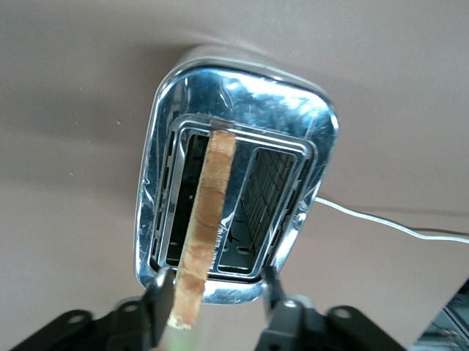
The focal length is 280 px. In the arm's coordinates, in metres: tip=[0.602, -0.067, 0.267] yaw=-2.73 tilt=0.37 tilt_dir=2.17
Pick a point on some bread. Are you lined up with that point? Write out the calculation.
Bread: at (206, 215)
Spot straight below the gripper: (216, 251)
Offset right in the picture ≈ -0.005 m
Offset up in the picture ≈ 0.019 m
Picture right, in the arm's axes = (cos(yaw), sin(yaw)) = (cos(-2.73), sin(-2.73)) = (-0.916, -0.400)
Picture up, in the arm's axes = (-sin(yaw), cos(yaw)) = (0.400, -0.916)
Move = offset right × picture right + offset up × picture up = -0.005 × (-0.916, -0.400) + 0.019 × (0.400, -0.916) = (0.012, -0.015) m
Goal = tip + move = (0.602, -0.067) + (0.012, -0.015) = (0.614, -0.082) m
Distance to move = √(0.012² + (-0.015)²) = 0.019 m
Lined up (within 0.02 m)? 0.019 < 0.02, so yes
